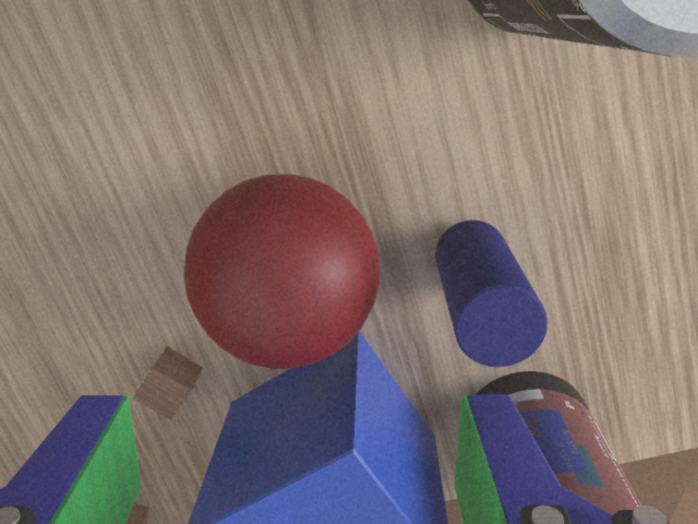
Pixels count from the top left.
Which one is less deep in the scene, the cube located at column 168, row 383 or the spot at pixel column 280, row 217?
spot at pixel column 280, row 217
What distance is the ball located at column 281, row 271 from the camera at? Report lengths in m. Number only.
0.197
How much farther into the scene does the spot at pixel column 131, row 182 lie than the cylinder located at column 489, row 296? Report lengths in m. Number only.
0.061
